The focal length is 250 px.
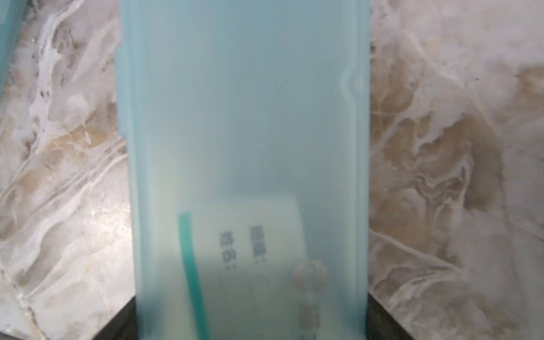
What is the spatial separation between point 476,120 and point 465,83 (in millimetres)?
18

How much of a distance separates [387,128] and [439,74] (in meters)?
0.035

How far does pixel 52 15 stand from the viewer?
0.386 ft

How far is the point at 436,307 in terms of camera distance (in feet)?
0.443

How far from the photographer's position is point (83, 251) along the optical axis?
12.5 cm

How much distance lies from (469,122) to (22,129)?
0.227 m

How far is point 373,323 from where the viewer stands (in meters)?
0.083

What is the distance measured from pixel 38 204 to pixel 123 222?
0.047 meters

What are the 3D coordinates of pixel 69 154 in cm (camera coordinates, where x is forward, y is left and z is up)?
(12.2, 10.6, 0.8)

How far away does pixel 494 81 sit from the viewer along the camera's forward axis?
0.426ft

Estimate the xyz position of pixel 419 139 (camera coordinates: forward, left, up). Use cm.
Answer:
(13.0, -7.3, 1.4)

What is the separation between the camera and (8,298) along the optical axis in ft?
0.412

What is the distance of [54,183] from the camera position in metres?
0.122

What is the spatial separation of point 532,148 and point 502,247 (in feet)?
0.157

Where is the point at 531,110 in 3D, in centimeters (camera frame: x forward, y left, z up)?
(13.1, -12.6, 2.7)

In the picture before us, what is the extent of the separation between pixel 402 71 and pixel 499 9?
0.174 feet

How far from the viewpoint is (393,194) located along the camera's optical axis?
13.1 cm

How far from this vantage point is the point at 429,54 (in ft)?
0.419
